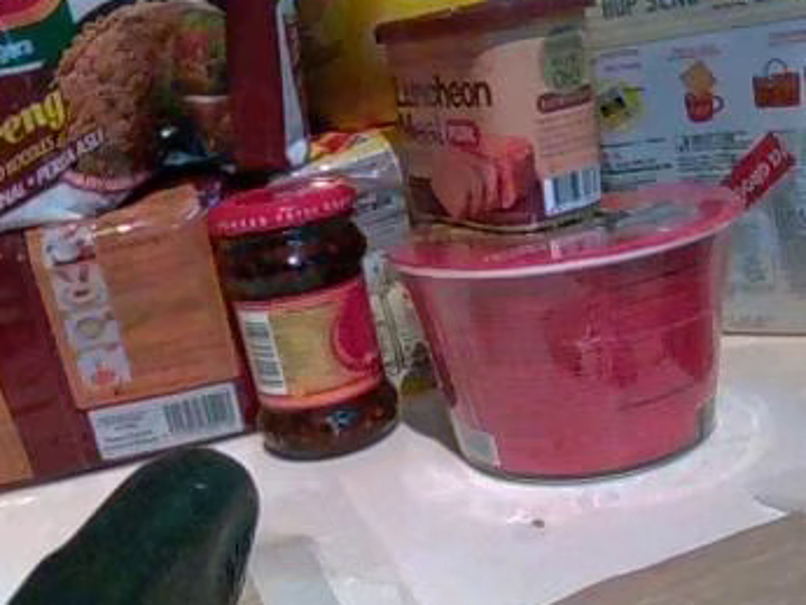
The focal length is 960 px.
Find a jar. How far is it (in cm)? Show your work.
Location: (290, 246)
Edges: (242, 333), (367, 306)
Span in pixels = sqrt((367 - 242)**2 + (333 - 306)**2) = 128 px
True span ~ 5.1 cm
Depth = focal length * true span / span in pixels = 960 * 5.1 / 128 = 38.2 cm
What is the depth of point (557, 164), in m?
0.343
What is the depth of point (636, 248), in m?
0.297
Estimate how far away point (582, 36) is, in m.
0.336
